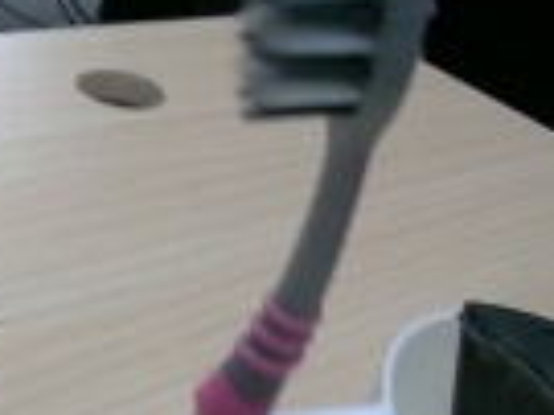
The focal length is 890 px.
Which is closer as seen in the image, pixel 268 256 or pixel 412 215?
pixel 268 256

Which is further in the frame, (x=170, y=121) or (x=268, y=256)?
(x=170, y=121)

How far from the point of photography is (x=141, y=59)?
54.4 centimetres

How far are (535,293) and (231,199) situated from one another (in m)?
0.14

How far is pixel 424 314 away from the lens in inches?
14.94

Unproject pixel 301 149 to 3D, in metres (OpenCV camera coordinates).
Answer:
(0.011, -0.030, 0.490)

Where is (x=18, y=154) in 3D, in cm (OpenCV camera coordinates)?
(-11.9, -2.5, 40.2)

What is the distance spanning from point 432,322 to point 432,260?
0.24 metres

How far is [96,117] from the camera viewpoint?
45.6 centimetres

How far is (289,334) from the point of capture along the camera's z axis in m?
0.12

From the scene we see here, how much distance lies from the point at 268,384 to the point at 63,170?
0.30m

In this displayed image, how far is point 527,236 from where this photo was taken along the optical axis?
1.521ft

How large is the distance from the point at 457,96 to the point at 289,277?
0.52 meters

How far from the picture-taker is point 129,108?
1.572 feet

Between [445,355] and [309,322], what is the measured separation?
0.08m

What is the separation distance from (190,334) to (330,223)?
0.705ft

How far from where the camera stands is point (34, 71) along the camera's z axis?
0.49 meters

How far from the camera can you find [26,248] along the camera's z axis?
13.35 inches

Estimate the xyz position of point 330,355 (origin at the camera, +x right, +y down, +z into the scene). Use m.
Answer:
(0.019, 0.056, 0.336)

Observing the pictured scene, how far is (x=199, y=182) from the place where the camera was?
42.4 centimetres
